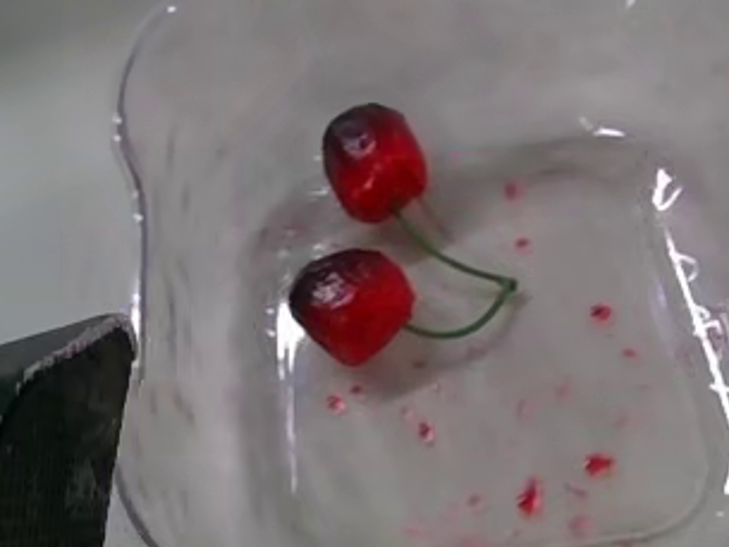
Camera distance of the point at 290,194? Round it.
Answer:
11 inches
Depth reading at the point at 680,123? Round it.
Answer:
10 inches
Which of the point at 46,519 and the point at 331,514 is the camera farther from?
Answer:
the point at 331,514
